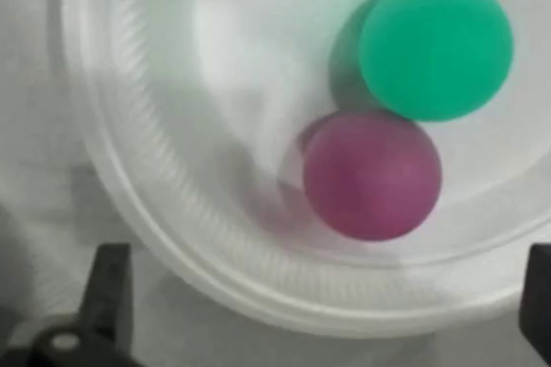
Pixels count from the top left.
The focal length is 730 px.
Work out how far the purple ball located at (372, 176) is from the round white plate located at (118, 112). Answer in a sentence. The estimated distance from the round white plate to the purple ball located at (372, 176) is 7.3 centimetres.
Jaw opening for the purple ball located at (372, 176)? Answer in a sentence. The purple ball located at (372, 176) is approximately 3.9 centimetres in width.
